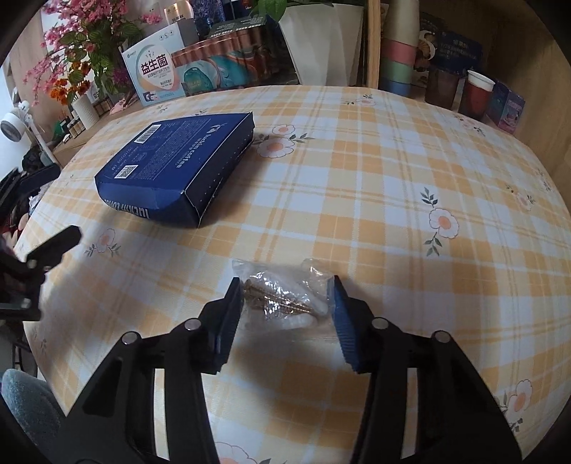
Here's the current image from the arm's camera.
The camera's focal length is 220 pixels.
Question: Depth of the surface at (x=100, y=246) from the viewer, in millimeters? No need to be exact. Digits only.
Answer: 170

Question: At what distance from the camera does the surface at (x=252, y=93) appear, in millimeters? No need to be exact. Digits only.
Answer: 336

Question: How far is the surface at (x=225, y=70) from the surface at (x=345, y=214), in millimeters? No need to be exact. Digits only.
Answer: 407

